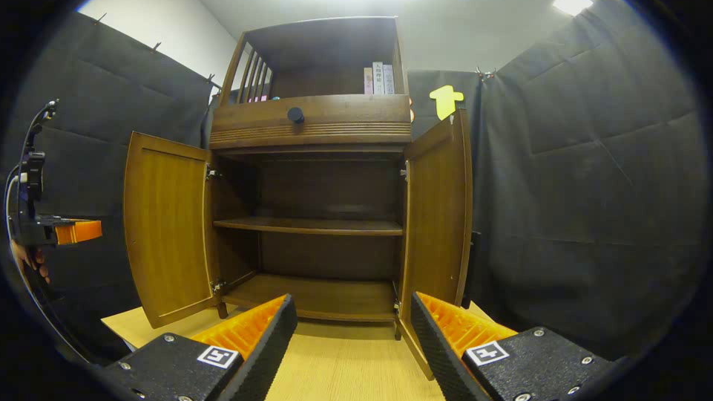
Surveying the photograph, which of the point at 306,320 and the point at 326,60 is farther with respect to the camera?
the point at 326,60

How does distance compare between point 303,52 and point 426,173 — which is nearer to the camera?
point 426,173

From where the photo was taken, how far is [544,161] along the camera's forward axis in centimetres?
73.1

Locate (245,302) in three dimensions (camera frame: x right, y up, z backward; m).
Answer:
(-0.324, -0.344, -0.585)

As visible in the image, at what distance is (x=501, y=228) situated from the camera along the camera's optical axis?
949 millimetres

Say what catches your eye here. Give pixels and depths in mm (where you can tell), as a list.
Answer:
- round knob [296, 115]: 526 mm
- black cloth wall [581, 200]
- bottom board [314, 297]: 696 mm
- light wooden floor [343, 379]
- shoe cabinet [310, 215]

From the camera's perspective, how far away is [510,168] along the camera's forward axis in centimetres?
93.4

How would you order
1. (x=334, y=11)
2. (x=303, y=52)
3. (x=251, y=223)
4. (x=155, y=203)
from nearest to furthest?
(x=155, y=203) → (x=251, y=223) → (x=303, y=52) → (x=334, y=11)

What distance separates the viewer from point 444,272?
328mm

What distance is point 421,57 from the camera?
4.482 ft

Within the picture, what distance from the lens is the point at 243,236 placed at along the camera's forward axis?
31.43 inches

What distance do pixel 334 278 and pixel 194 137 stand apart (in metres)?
1.28

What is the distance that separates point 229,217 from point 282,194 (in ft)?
0.91

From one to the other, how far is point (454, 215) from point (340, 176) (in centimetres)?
64.2

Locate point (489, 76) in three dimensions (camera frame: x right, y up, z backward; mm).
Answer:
(816, 840, -1096)

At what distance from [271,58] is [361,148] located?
2.500ft

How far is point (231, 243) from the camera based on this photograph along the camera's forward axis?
0.70 metres

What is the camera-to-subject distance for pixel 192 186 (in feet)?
1.65
